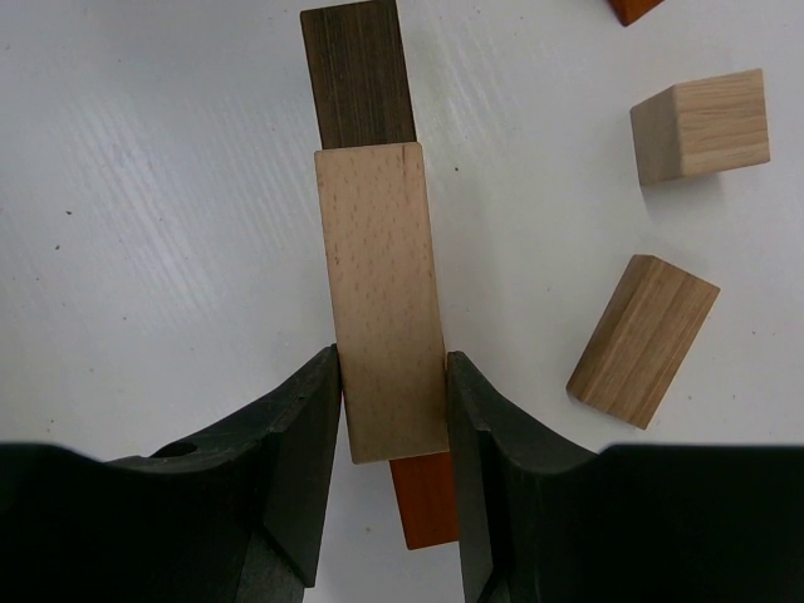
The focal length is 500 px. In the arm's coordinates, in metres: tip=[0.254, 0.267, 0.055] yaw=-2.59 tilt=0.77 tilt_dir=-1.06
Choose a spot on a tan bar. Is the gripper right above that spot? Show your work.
Tan bar: pixel (381, 302)
Where the gripper would land: (393, 361)
Offset right in the picture ≈ -0.003 m
Offset up in the picture ≈ 0.020 m
Picture right, in the arm's axes = (cos(yaw), sin(yaw)) = (cos(-2.59), sin(-2.59)) = (-0.852, -0.524)
Picture up, in the arm's axes = (-sin(yaw), cos(yaw)) = (0.524, -0.852)
Move = offset right * picture right + offset up * picture up = -0.003 * (-0.852, -0.524) + 0.020 * (0.524, -0.852) = (0.013, -0.015) m
New position = tip + move = (0.254, 0.267) + (0.013, -0.015) = (0.267, 0.252) m
Distance to move = sqrt(0.013^2 + (-0.015)^2) = 0.01985 m
Lined up (within 0.02 m)? 0.01985 < 0.02, so yes
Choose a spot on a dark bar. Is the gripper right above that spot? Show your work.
Dark bar: pixel (362, 76)
Where the gripper would land: (393, 361)
Offset right in the picture ≈ -0.009 m
Offset up in the picture ≈ 0.087 m
Picture right, in the arm's axes = (cos(yaw), sin(yaw)) = (cos(-2.59), sin(-2.59)) = (-0.852, -0.524)
Picture up, in the arm's axes = (-sin(yaw), cos(yaw)) = (0.524, -0.852)
Move = offset right * picture right + offset up * picture up = -0.009 * (-0.852, -0.524) + 0.087 * (0.524, -0.852) = (0.053, -0.069) m
New position = tip + move = (0.254, 0.267) + (0.053, -0.069) = (0.307, 0.198) m
Distance to move = sqrt(0.053^2 + (-0.069)^2) = 0.087 m
Lined up (within 0.02 m)? 0.087 >= 0.02, so no
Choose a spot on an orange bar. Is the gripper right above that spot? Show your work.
Orange bar: pixel (423, 503)
Where the gripper would land: (393, 361)
Offset right in the picture ≈ 0.010 m
Offset up in the picture ≈ -0.052 m
Picture right, in the arm's axes = (cos(yaw), sin(yaw)) = (cos(-2.59), sin(-2.59)) = (-0.852, -0.524)
Picture up, in the arm's axes = (-sin(yaw), cos(yaw)) = (0.524, -0.852)
Move = offset right * picture right + offset up * picture up = 0.010 * (-0.852, -0.524) + (-0.052) * (0.524, -0.852) = (-0.036, 0.039) m
New position = tip + move = (0.254, 0.267) + (-0.036, 0.039) = (0.218, 0.306) m
Distance to move = sqrt((-0.036)^2 + 0.039^2) = 0.053 m
Lined up (within 0.02 m)? 0.053 >= 0.02, so no
